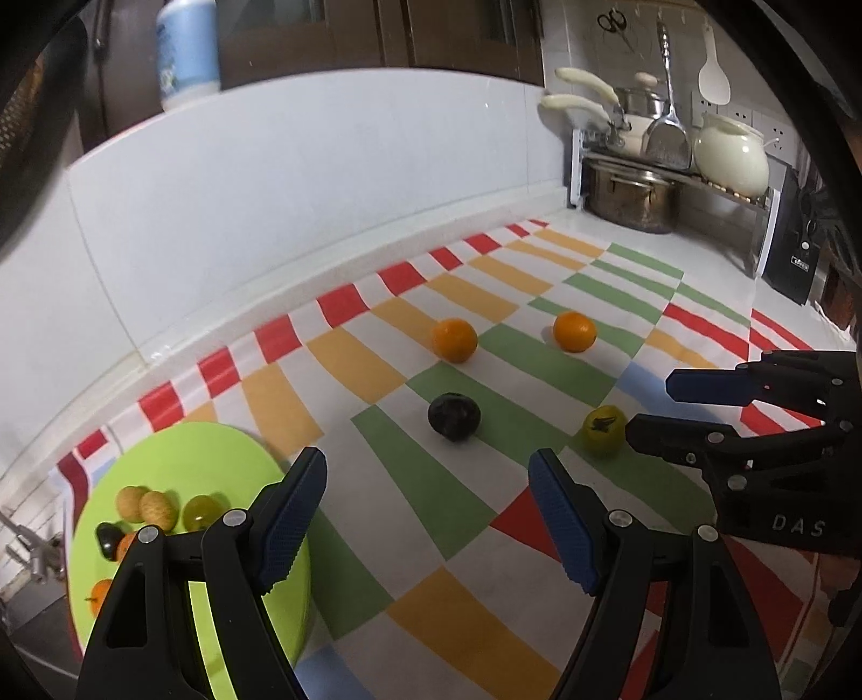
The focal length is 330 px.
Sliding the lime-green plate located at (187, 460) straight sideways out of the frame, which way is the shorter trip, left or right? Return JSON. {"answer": "left"}
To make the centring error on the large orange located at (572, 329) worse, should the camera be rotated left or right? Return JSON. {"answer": "left"}
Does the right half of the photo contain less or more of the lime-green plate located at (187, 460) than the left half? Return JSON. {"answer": "less"}
